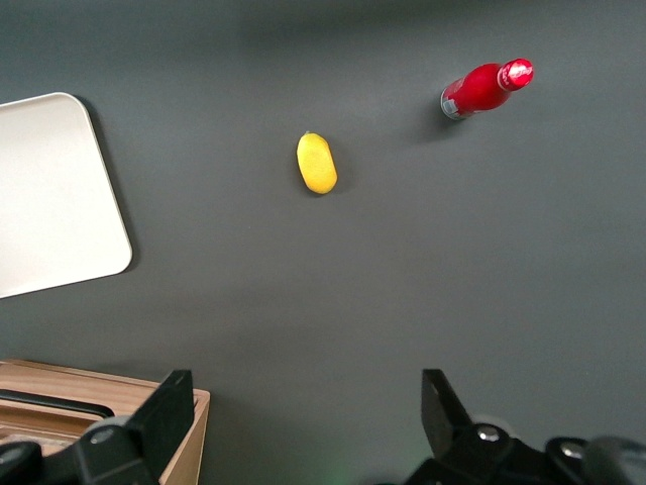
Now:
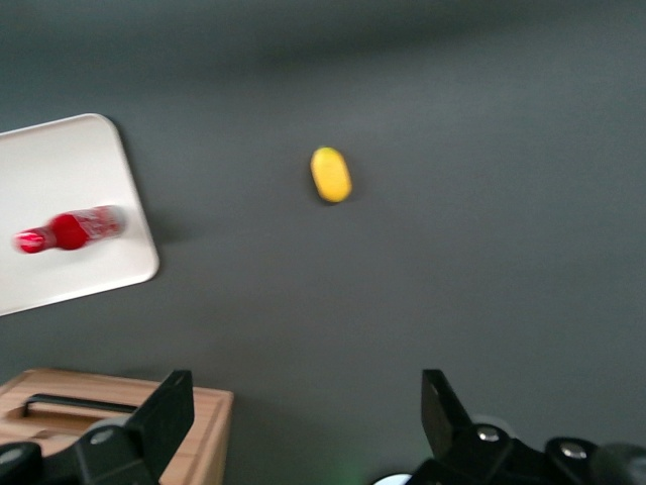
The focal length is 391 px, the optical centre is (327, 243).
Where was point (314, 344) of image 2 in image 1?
[298, 343]
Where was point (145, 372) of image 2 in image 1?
[119, 367]
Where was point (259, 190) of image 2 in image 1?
[241, 178]
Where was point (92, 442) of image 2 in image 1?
on the gripper
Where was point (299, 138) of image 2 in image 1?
[284, 123]
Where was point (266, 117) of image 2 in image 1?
[249, 100]
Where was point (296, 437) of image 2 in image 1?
[277, 439]
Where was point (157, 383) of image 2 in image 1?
[133, 379]
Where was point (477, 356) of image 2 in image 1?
[472, 361]
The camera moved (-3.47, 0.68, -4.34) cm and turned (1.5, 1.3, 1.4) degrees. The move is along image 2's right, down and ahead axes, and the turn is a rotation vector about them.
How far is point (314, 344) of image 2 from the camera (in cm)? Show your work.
Same point in image 1: (298, 343)
Lens distortion: small
With the camera's turn undone = (298, 343) rotated by (-1.5, -1.3, -1.4) degrees = (291, 355)
Parallax in x = 291 - 314 = -23 px
Pixels from centre = 291 - 327 = -36 px
Depth = (focal length · move right - pixels from centre · move ahead) / parallax = (391 · (-3.47) - (-36) · (-4.34)) / (-23) = (-1356.77 - 156.24) / (-23) = -1513.01 / (-23) = 65.8 cm
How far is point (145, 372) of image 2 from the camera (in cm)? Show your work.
Same point in image 1: (119, 367)
Lens distortion: small
With the camera's turn undone = (119, 367) rotated by (-1.5, -1.3, -1.4) degrees = (109, 385)
Parallax in x = 109 - 145 = -36 px
Pixels from centre = 109 - 327 = -218 px
Depth = (focal length · move right - pixels from centre · move ahead) / parallax = (391 · (-3.47) - (-218) · (-4.34)) / (-36) = (-1356.77 - 946.12) / (-36) = -2302.89 / (-36) = 64.0 cm
